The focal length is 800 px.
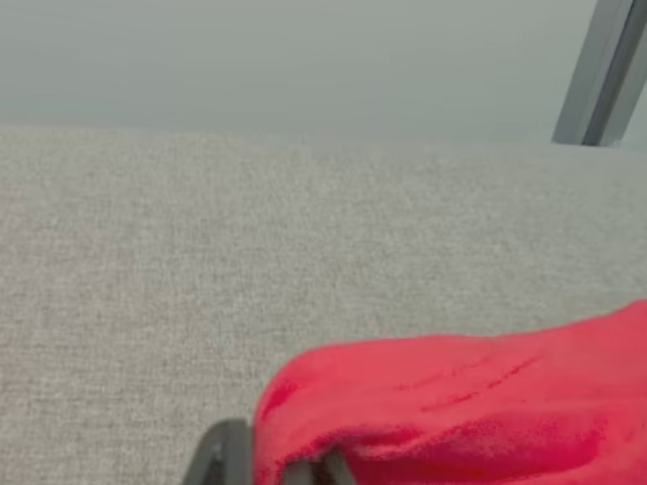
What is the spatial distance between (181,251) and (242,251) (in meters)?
0.019

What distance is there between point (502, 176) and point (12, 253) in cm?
19.2

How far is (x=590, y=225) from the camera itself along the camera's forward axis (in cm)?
30.0

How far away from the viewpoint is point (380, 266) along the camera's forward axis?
258mm

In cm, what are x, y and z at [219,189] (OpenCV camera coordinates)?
(-3.9, -1.9, 30.1)

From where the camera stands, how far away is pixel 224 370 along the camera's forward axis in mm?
206

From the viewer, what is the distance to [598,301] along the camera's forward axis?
24.9 centimetres

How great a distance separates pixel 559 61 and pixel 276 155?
40.3 cm

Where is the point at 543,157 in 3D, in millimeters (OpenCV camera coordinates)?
(94, -35, 360)

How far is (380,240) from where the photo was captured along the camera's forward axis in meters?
0.274

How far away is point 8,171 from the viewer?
300 millimetres

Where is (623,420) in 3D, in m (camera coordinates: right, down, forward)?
(0.052, 0.031, 0.139)

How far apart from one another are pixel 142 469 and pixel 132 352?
4.3 cm

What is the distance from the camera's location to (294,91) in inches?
25.49

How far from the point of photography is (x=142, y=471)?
17.4 centimetres

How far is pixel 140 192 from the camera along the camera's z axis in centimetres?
29.3
